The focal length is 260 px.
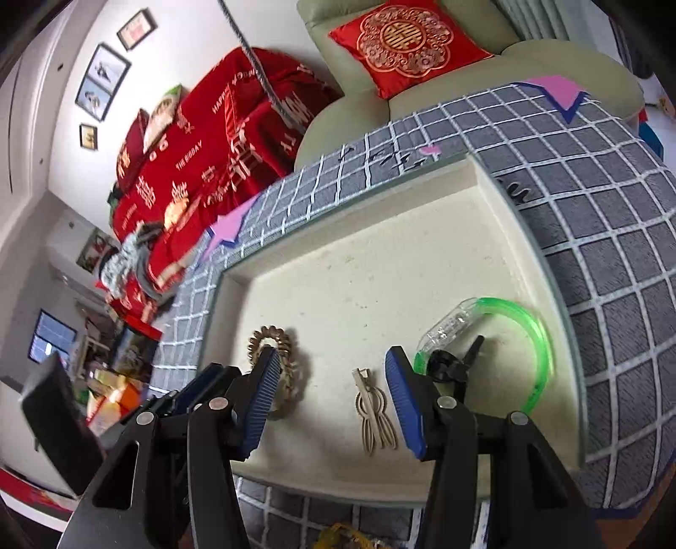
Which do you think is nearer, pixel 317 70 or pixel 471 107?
pixel 471 107

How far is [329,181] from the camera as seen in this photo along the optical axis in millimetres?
306

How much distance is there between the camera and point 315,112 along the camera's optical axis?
0.93 m

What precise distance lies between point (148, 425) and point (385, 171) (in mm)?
281

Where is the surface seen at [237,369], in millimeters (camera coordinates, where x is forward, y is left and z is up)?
(177, 69, -60)

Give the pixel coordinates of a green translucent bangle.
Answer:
[534,338]

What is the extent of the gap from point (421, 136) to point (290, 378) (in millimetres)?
285

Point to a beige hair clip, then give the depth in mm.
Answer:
(374, 415), 142 mm

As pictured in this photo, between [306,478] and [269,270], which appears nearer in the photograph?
[306,478]

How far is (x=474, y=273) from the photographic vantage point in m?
0.15

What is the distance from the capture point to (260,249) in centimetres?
26.2

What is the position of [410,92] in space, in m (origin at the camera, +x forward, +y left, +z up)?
(0.566, -0.229, 0.567)

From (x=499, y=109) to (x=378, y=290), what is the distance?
0.26 metres

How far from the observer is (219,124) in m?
1.16

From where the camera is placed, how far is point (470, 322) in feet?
0.43

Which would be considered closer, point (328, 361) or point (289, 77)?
point (328, 361)

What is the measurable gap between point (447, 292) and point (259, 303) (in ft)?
0.62

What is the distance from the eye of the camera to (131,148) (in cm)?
126.9

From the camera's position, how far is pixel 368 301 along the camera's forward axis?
0.19m
